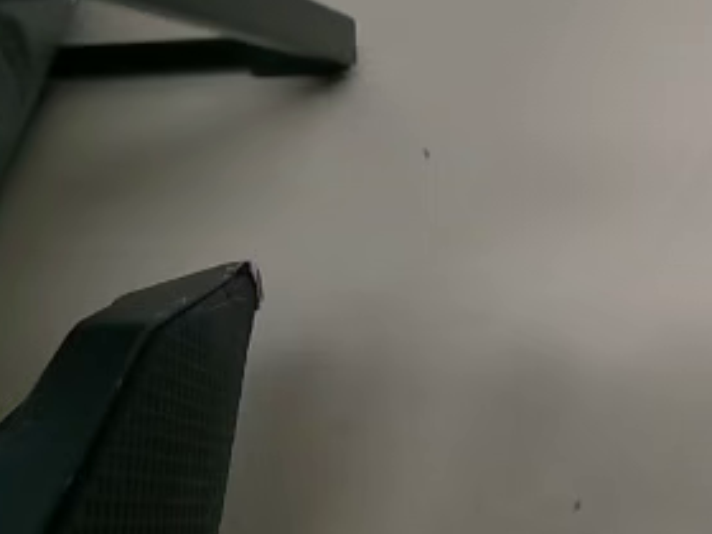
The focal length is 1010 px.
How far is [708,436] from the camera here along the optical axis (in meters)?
0.124

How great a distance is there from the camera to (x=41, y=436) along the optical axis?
0.228 ft

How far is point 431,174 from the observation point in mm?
158

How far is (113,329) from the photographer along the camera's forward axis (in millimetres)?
80

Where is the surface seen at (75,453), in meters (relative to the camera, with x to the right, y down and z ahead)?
(-0.018, 0.012, 0.067)

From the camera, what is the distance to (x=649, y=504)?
0.122m

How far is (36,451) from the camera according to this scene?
68mm

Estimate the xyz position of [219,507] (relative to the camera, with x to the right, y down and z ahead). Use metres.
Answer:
(-0.012, 0.022, 0.095)

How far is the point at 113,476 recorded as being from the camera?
70 millimetres

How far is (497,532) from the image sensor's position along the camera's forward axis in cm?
12.5

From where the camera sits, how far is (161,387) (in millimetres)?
79
